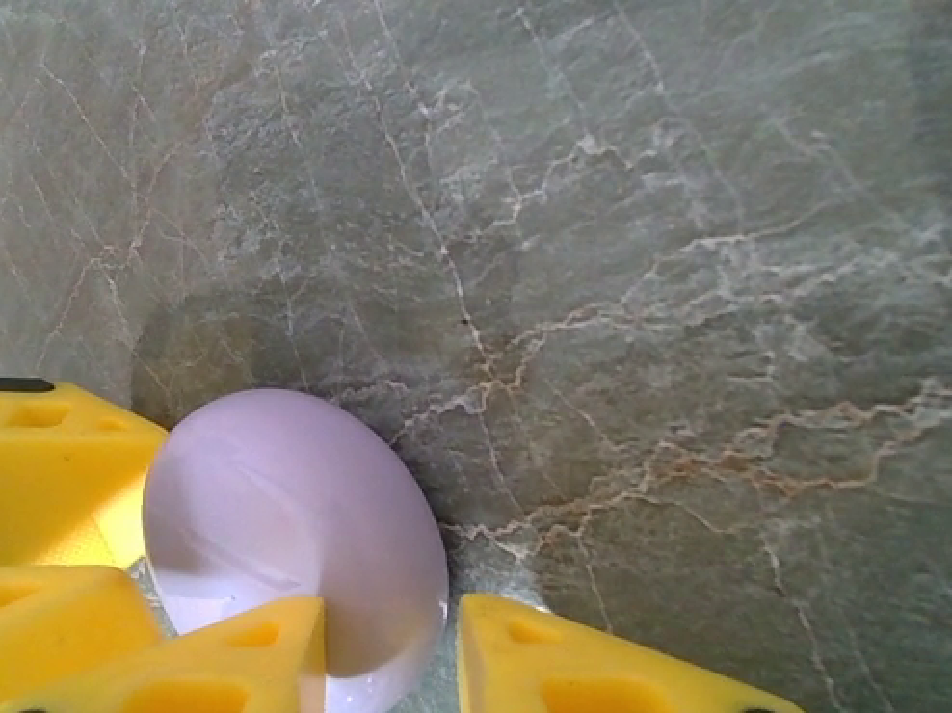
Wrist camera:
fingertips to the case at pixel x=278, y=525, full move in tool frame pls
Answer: 0.015 meters left; 0.011 meters up; 0.006 meters forward
